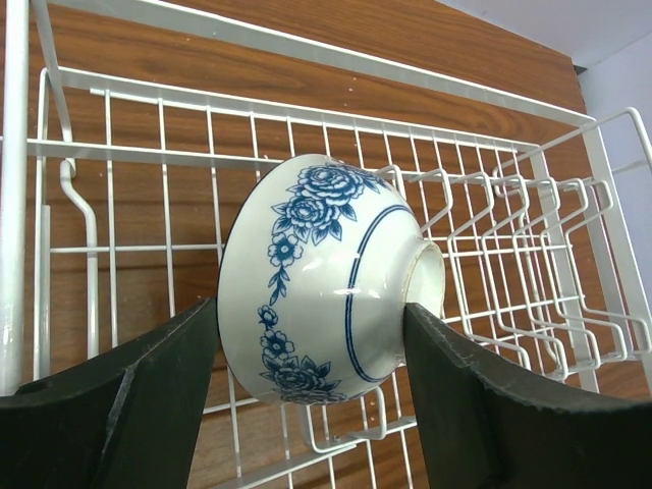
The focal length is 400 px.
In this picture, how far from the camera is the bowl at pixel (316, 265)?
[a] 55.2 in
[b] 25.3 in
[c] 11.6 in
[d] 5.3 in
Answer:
d
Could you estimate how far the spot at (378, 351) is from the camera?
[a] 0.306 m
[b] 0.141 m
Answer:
b
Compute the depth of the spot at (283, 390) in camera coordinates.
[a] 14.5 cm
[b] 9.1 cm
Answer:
a
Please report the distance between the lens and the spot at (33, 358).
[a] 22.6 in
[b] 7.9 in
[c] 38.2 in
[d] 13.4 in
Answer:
b
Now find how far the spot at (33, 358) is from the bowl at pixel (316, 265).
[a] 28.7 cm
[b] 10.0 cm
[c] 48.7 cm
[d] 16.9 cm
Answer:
d
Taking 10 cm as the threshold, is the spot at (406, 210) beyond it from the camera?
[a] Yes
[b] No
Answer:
a
